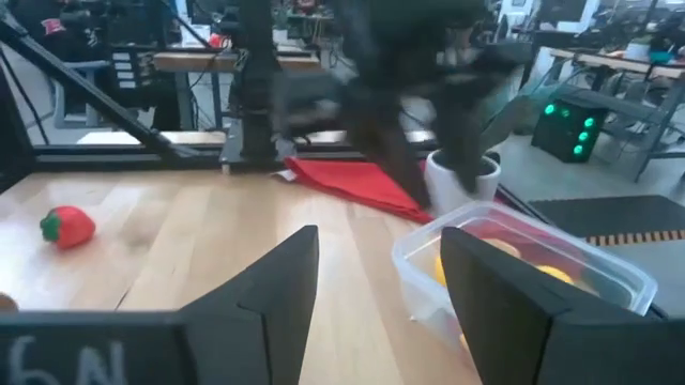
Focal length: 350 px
What left-right shift would put the TCP in line with the red fruit?
1) left 0.31 metres
2) right 0.31 metres
1) left 0.31 metres

Along the gripper's pointing direction, how far is the fingertip plane from the red fruit?
1) 0.24 metres
2) 0.16 metres
1) 0.24 metres

